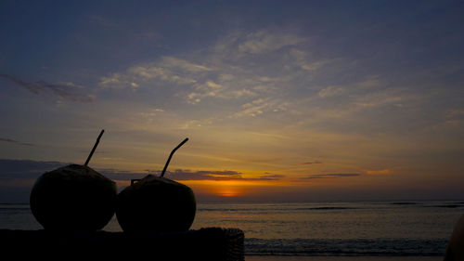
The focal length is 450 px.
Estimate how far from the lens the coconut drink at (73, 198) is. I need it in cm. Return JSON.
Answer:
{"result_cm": 91.2}
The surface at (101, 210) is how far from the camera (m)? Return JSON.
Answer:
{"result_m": 0.923}
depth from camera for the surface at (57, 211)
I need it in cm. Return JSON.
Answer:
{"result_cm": 91.6}
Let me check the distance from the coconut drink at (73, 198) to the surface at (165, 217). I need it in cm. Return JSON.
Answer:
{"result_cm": 19.2}
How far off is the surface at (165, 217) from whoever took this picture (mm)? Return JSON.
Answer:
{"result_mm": 912}
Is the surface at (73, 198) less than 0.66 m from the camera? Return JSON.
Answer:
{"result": false}
